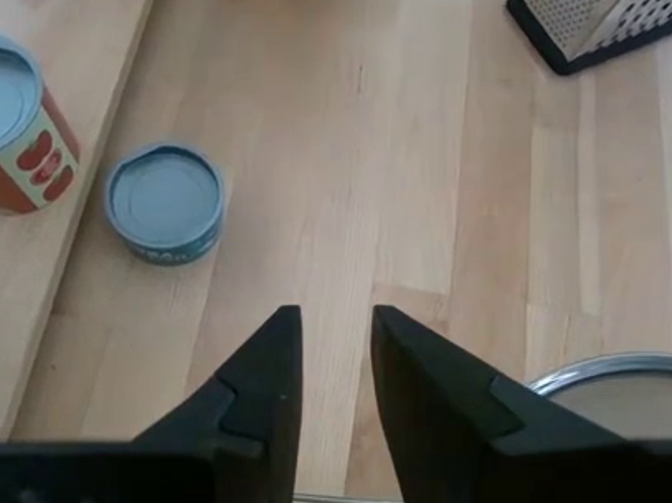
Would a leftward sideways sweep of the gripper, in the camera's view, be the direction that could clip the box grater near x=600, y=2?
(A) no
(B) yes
A
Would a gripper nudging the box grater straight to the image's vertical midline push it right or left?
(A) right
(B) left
B
